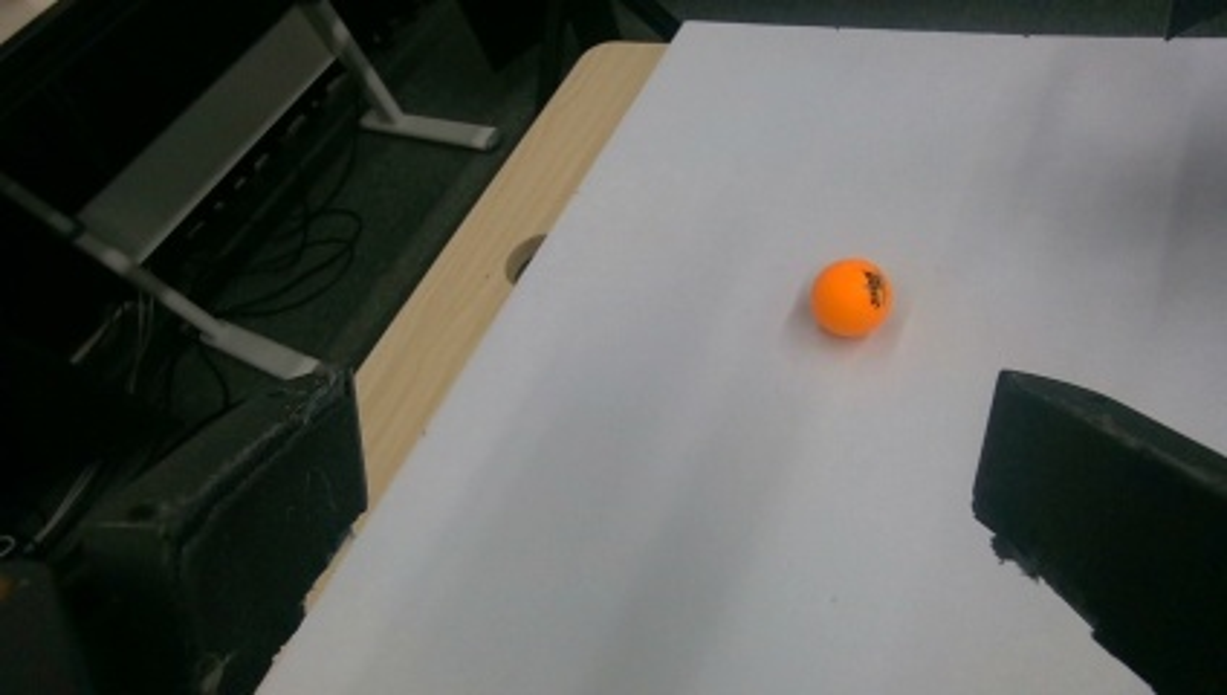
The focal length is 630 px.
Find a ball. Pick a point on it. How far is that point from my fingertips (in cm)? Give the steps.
Where the fingertips would meet: at (667, 389), depth ≈ 11.4 cm
Ball: at (849, 296), depth ≈ 31.2 cm
Ahead = object depth - fingertip depth = 31.2 - 11.4 = 19.8 cm
Right of the fingertips ≈ 10.7 cm
Down from the fingertips ≈ -3.3 cm
Distance = √(ahead² + right² + down²) = √(19.8² + 10.7² + (-3.3)²) = 22.7 cm
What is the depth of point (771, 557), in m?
0.293
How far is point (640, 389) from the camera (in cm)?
35.9
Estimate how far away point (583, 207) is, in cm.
44.7
